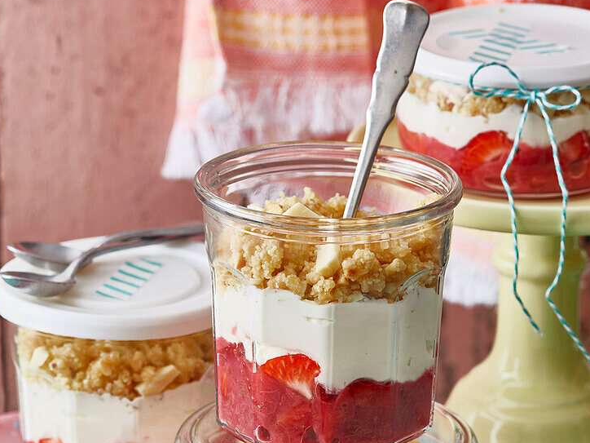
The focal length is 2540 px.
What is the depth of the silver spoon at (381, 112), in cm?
86.0
